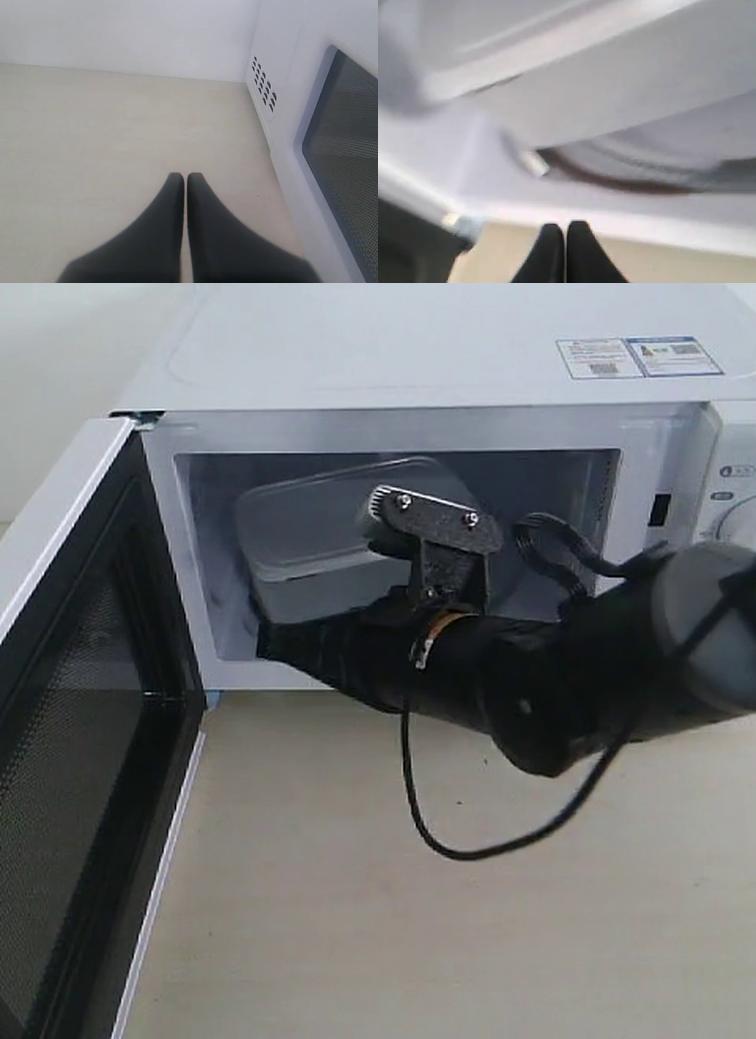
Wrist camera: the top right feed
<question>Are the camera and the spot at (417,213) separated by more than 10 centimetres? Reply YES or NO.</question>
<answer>YES</answer>
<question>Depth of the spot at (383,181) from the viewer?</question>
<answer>19.0 centimetres</answer>
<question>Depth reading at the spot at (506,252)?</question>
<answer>25.1 centimetres</answer>
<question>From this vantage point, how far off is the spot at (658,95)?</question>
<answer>16.6 centimetres</answer>
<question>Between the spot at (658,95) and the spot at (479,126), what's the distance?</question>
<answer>11.7 centimetres</answer>
